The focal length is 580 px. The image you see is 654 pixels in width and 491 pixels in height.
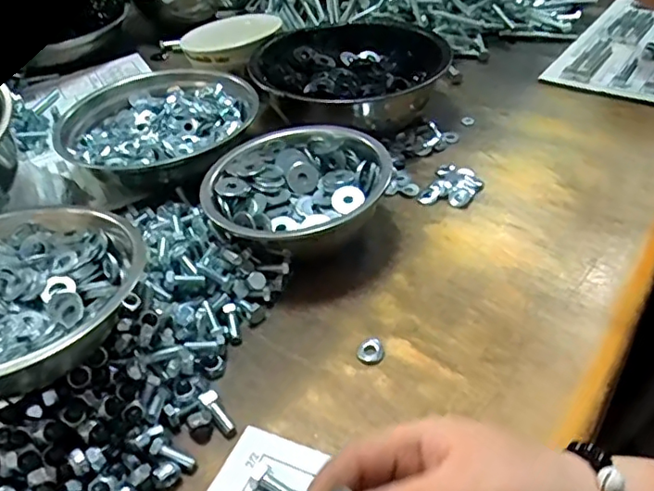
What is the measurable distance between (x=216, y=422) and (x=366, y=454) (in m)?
0.196

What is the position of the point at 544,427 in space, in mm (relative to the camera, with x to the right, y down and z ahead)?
(148, 124, 399)

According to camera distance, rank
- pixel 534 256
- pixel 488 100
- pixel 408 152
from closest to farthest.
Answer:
pixel 534 256 < pixel 408 152 < pixel 488 100

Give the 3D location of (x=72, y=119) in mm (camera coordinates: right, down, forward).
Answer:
(-283, -141, 650)

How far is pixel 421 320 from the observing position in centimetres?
48.4

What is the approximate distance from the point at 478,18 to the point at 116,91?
1.827ft

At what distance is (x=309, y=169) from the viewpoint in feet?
1.863

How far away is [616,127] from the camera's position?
2.248 feet

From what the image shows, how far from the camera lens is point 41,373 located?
0.382 meters

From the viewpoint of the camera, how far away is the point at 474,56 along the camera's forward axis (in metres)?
0.862

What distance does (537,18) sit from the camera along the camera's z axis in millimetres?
927

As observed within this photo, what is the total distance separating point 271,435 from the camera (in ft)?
1.339

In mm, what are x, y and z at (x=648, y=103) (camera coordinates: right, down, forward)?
(408, -180, 740)

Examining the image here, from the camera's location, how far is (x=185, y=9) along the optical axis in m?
0.992

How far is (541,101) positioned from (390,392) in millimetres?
497

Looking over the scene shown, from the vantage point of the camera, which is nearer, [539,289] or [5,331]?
[5,331]

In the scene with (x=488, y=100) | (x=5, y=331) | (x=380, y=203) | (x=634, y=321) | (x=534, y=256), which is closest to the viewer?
(x=5, y=331)

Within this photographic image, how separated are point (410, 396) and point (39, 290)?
0.280 m

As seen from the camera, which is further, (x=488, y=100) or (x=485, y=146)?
(x=488, y=100)

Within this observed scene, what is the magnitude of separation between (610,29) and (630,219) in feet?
1.557

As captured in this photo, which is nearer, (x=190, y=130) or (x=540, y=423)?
(x=540, y=423)

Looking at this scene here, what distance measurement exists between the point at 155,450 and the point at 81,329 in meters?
0.096

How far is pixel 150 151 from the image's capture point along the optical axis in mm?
630
